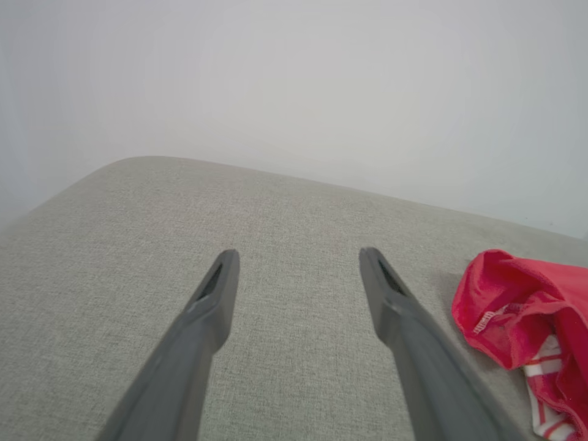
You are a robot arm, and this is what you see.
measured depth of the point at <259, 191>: 41.8cm.
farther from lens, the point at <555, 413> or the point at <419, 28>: The point at <419, 28>.
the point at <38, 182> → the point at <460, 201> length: 97.6cm.
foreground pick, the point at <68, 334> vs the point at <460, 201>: The point at <68, 334>.
